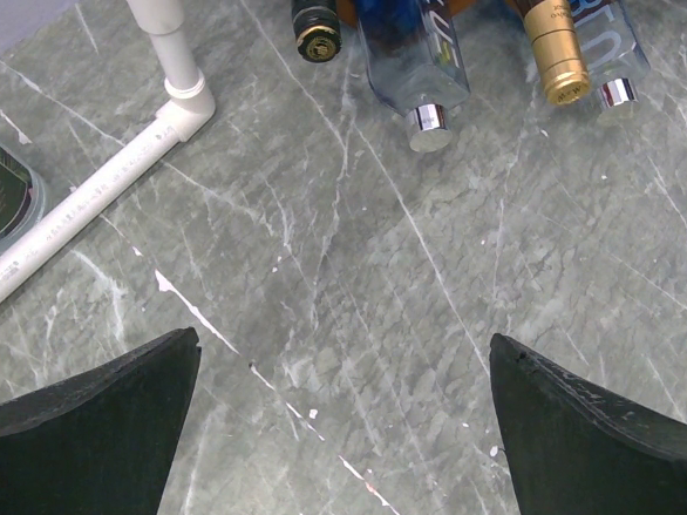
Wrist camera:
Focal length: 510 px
Should the robot move its gripper left or right to get away from the silver cap located at <432, 135>?
Answer:
Left.
Up or down in the image: which way must the silver cap located at <432, 135> move to reach the gold-capped dark bottle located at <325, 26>?
Answer:
Up.
If the gold-capped dark bottle stays put, does the gripper need to shift left to align with it?
Answer:
Yes.
